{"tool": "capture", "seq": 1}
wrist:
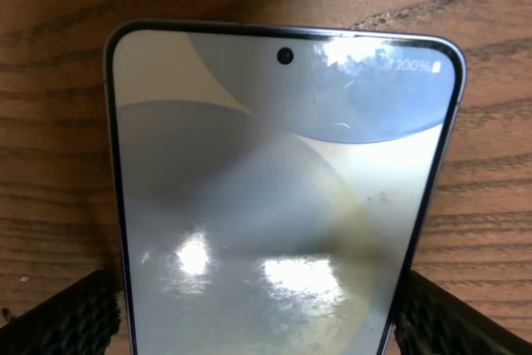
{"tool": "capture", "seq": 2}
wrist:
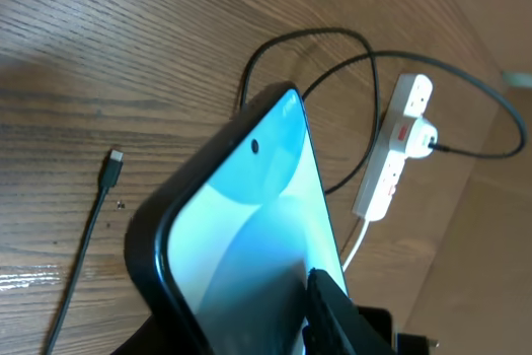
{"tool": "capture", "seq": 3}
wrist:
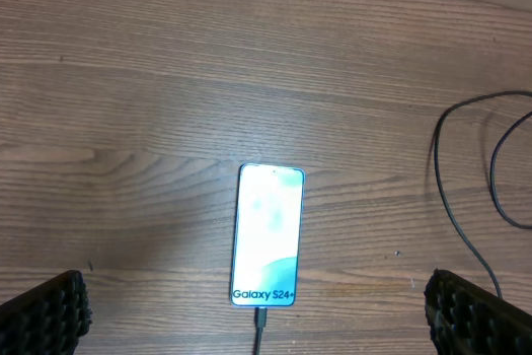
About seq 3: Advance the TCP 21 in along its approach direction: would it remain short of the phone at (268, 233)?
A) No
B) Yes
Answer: A)
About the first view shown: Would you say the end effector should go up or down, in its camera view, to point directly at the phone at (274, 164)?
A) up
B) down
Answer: A)
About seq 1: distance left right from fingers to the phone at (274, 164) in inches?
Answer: 0.3 in to the right
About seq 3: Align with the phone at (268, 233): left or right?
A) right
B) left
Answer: A)
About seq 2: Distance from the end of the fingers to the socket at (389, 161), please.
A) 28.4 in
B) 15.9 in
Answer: B)
